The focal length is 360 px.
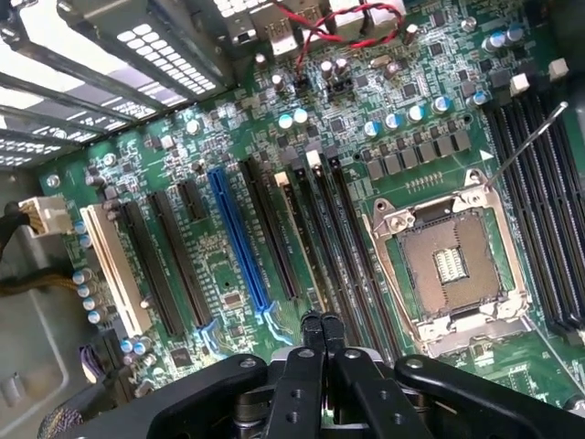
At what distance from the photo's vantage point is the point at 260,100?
0.217 m

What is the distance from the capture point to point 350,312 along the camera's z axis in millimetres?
223

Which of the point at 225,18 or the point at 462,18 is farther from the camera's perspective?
the point at 462,18

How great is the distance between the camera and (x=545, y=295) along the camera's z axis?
210 millimetres

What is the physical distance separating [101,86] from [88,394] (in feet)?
0.493

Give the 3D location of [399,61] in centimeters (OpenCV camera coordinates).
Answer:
(6.3, -9.4, 20.7)

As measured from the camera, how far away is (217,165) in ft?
0.734

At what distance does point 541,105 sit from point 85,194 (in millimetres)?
282

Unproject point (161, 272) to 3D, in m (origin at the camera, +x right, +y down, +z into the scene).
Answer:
(-0.084, 0.031, 0.232)

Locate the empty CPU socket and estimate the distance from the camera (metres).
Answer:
(452, 265), 0.217 metres

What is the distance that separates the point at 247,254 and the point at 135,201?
0.264 feet

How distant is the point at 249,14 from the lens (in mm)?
179

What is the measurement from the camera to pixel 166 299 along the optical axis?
230mm

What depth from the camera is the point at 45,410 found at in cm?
19.8

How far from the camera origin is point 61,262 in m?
0.236

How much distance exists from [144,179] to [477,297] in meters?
0.219

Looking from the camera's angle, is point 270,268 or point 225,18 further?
point 270,268

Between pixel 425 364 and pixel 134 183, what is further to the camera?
pixel 134 183
